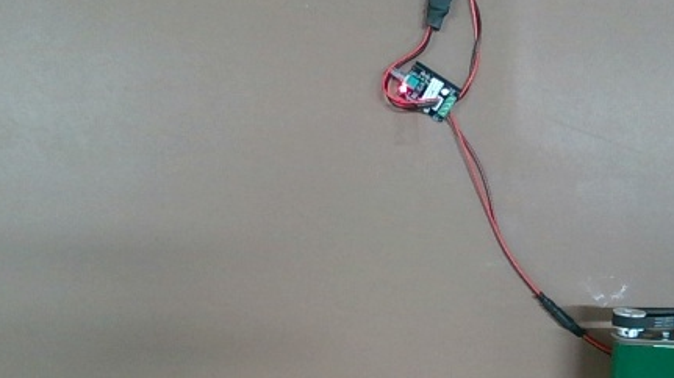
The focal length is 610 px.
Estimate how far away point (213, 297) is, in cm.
57.5
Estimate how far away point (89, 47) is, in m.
0.54
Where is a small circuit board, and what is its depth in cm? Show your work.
Pixel: (424, 85)
Edge pixels: (405, 74), (451, 107)
Size in pixels = √((451 − 405)² + (107 − 74)²) = 57 px
Physical size ≈ 5.0 cm
Distance = focal length × physical size ÷ size in pixels = 610 × 5.0 ÷ 57 = 53.5 cm
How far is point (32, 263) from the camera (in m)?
0.57
